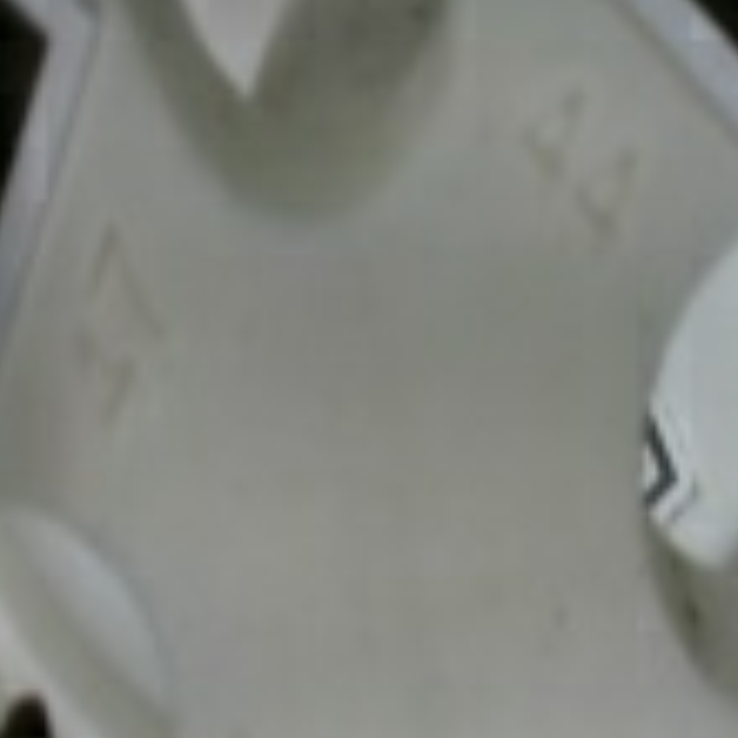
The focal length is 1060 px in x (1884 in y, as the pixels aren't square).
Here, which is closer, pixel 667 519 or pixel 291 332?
pixel 291 332

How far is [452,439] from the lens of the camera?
83mm

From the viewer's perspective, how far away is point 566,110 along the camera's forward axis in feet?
0.248

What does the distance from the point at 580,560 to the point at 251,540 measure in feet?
0.086

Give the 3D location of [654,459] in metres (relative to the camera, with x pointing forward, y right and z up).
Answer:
(0.200, 0.054, -0.010)

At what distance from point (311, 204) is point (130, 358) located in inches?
0.59

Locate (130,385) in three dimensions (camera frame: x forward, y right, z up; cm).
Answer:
(8.1, -1.8, -0.1)

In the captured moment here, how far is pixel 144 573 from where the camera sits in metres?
0.085

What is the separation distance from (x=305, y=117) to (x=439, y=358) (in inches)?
0.77

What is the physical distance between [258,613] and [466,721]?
0.059 feet

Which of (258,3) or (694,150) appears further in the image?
(258,3)

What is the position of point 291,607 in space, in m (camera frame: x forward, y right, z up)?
(0.086, -0.006, -0.011)

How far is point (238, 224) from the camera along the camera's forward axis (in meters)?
0.079

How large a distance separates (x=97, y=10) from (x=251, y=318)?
0.055 feet

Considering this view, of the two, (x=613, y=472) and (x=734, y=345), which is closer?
(x=613, y=472)

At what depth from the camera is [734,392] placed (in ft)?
0.645

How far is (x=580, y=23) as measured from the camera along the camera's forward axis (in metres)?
0.074

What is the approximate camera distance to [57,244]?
3.13 inches

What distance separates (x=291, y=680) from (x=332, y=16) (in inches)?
1.60

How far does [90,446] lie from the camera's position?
0.271ft

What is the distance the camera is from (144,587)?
8.6cm
